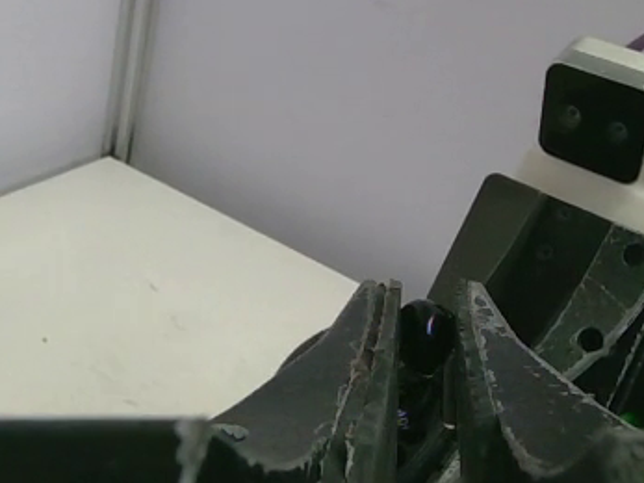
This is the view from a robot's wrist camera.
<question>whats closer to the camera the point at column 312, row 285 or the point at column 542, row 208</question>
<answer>the point at column 542, row 208</answer>
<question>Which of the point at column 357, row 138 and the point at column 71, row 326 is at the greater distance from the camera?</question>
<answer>the point at column 357, row 138</answer>
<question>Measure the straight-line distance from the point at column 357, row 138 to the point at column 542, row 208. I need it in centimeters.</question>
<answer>57.0 cm</answer>
